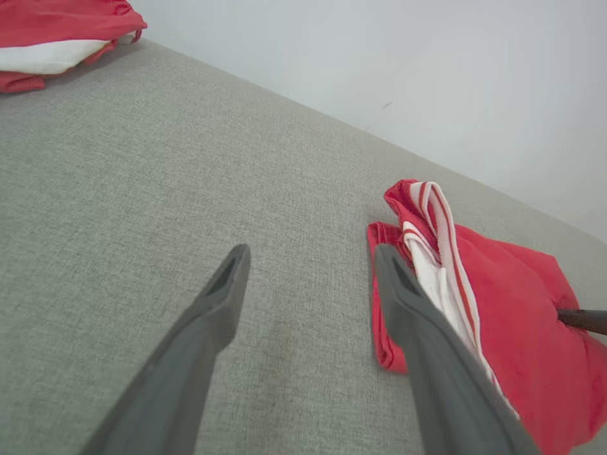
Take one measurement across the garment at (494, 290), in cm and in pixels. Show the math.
Physical size: about 20.7 cm
Edges: (402, 181), (604, 422)
Size in pixels = sqrt((604 - 402)^2 + (422 - 181)^2) = 314 px
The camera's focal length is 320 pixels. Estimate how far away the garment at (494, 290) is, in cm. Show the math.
Distance = focal length * physical size / size in pixels = 320 * 20.7 / 314 = 21.1 cm
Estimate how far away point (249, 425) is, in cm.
13.0
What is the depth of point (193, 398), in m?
0.065
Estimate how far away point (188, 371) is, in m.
0.065
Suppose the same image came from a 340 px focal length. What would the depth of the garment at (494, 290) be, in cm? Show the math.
Distance = focal length * physical size / size in pixels = 340 * 20.7 / 314 = 22.4 cm
